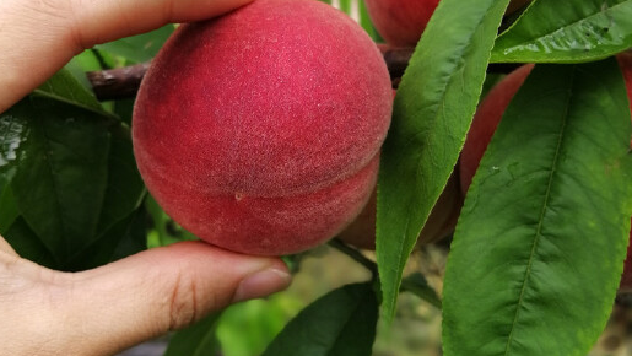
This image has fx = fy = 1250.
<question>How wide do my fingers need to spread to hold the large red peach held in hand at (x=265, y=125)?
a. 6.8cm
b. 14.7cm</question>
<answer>a</answer>
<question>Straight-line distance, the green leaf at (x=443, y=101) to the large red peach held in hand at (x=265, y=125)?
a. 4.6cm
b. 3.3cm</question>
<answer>a</answer>
